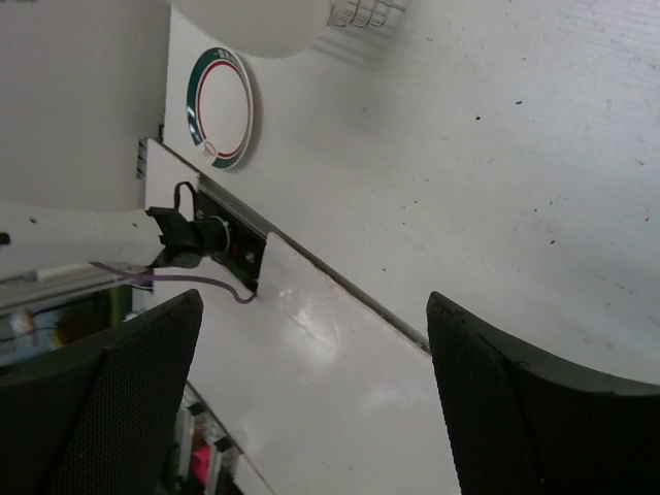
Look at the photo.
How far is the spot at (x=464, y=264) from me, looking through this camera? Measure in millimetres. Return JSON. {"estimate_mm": 410}
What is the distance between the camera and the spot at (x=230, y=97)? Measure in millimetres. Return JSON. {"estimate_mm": 610}
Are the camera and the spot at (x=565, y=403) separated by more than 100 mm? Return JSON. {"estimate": false}
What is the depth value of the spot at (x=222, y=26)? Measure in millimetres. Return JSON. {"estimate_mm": 248}
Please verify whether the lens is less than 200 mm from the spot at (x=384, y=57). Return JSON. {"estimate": false}
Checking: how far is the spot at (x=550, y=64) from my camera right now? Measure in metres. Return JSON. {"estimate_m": 0.323}
